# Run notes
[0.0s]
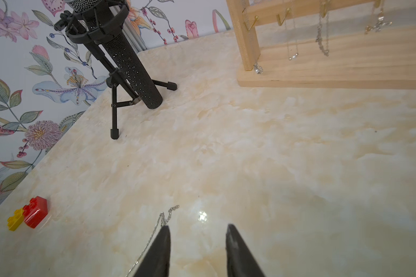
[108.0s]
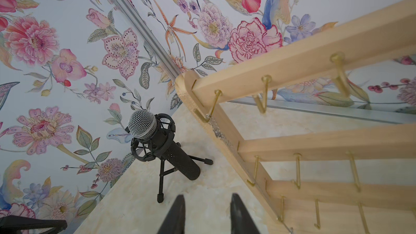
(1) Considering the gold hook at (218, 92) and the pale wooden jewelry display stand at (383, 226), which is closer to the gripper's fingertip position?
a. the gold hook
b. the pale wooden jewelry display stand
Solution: a.
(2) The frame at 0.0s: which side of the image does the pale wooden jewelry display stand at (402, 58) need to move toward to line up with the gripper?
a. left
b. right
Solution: a.
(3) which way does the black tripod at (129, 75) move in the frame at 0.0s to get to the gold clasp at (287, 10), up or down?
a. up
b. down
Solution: a.
